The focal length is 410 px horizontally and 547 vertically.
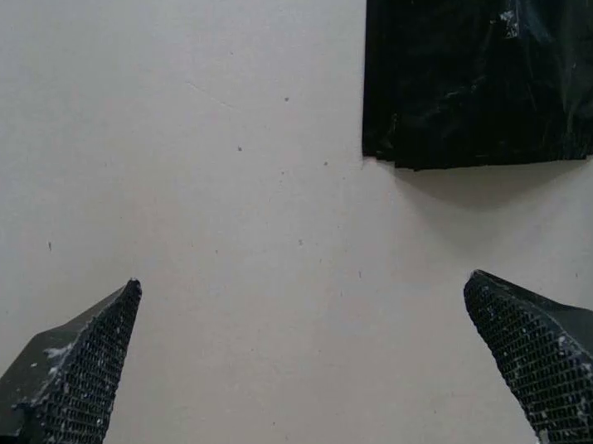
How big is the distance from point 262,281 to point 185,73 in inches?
8.77

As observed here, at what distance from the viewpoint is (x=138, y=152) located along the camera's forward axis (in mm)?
513

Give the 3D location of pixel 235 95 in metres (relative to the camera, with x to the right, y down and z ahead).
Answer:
(-0.076, -0.117, 0.507)

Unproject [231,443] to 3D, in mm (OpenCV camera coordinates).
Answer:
(-95, 244, 576)

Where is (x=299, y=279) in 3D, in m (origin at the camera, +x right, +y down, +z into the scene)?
(0.004, 0.059, 0.547)

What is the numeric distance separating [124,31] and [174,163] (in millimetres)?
133

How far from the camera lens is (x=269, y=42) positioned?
49.9cm

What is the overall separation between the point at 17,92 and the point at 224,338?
0.358 m

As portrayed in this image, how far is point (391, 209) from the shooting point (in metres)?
0.537

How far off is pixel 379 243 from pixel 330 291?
0.264ft

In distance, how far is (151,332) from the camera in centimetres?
54.8

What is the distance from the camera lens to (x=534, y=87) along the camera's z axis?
1.502ft

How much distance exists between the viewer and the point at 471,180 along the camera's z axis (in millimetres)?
534

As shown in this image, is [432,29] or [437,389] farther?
[437,389]

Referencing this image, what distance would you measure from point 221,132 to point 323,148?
13.1cm

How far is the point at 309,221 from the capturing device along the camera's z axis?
0.535 m

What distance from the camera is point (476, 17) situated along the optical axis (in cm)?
45.3

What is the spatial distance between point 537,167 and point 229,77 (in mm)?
397

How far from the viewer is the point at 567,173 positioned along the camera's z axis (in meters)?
0.535
